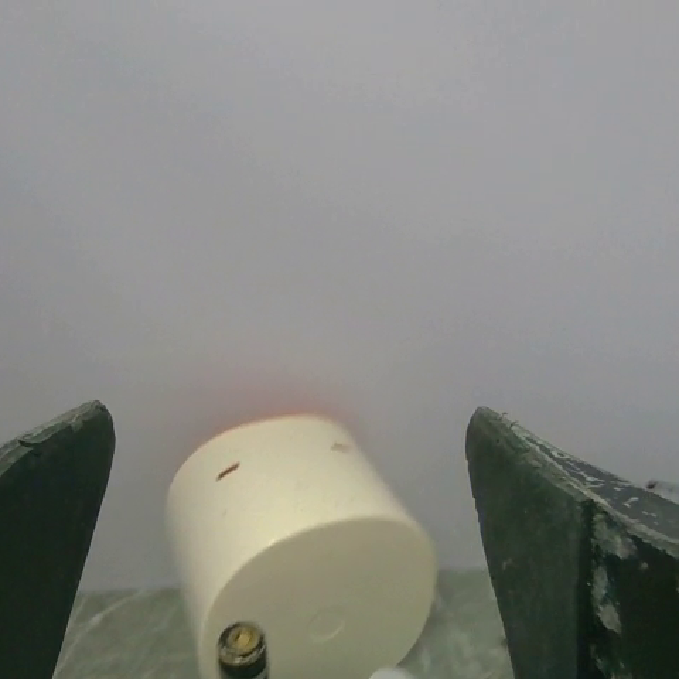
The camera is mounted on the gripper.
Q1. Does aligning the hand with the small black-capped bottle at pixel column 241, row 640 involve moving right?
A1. no

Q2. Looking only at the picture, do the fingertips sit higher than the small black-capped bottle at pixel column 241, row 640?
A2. yes

